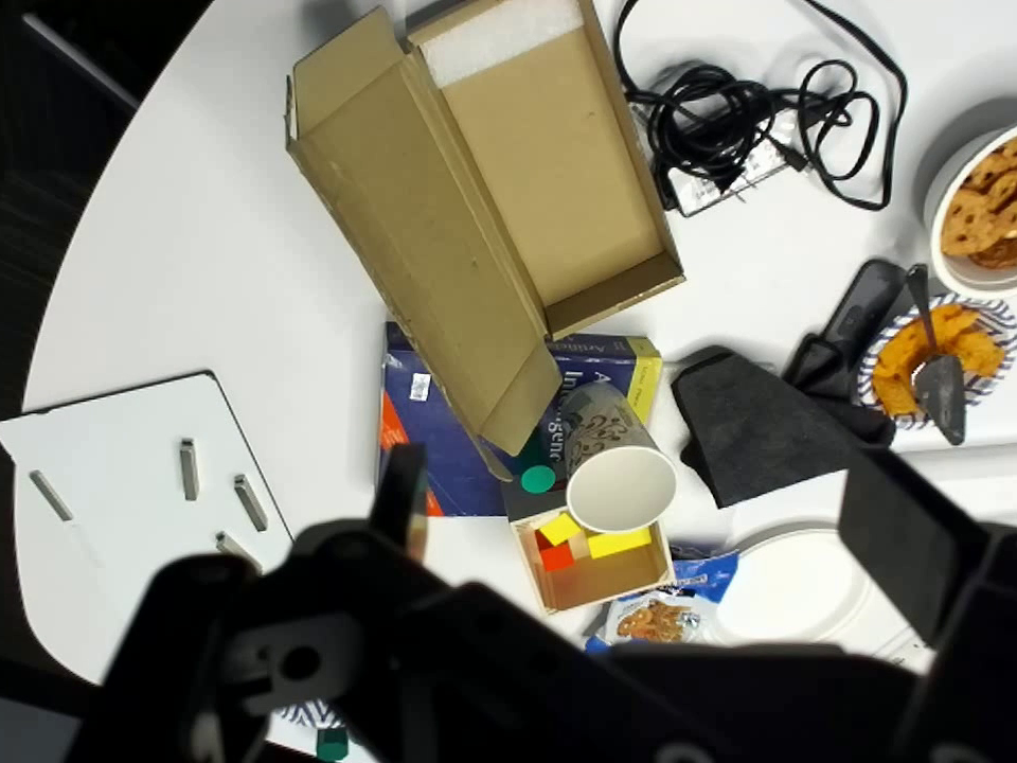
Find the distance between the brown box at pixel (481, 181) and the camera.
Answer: 0.607 m
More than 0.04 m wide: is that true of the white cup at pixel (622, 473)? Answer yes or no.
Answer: yes
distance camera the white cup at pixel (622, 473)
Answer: 0.597 m
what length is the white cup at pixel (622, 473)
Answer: 0.120 m
